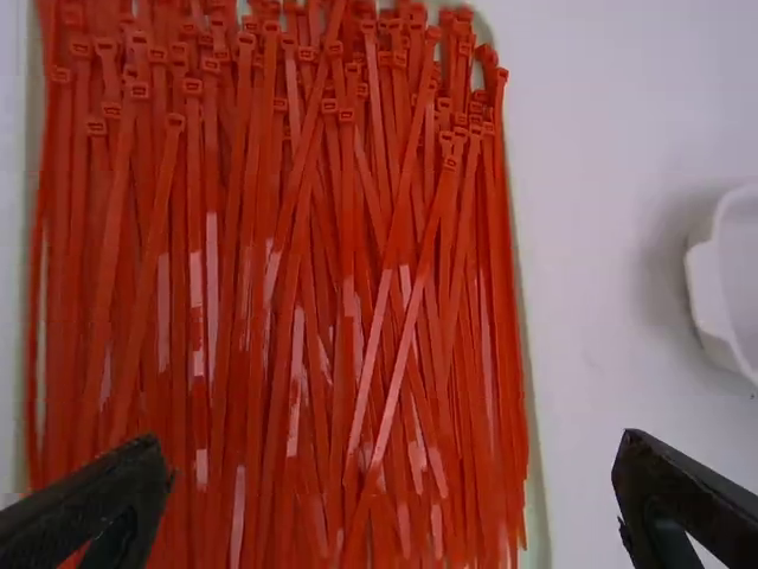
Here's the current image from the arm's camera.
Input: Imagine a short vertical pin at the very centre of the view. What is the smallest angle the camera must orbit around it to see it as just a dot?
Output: roughly 17°
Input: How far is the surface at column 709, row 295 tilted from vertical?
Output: roughly 87°
